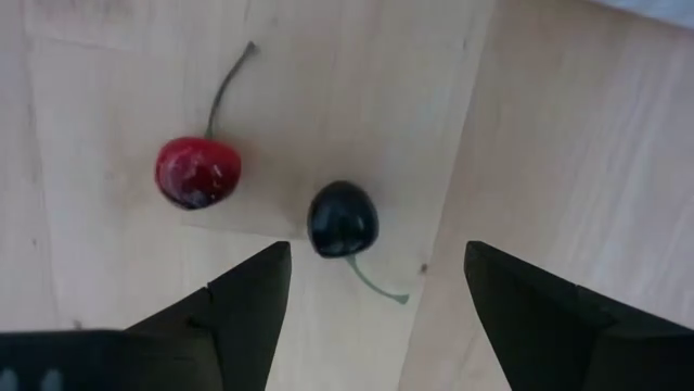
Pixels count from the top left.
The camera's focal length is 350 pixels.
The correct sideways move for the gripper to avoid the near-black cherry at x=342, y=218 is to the right.
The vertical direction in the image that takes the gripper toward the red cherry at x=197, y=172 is up.
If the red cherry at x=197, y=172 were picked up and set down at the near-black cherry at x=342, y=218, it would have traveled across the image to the right.
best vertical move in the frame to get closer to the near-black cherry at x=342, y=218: up
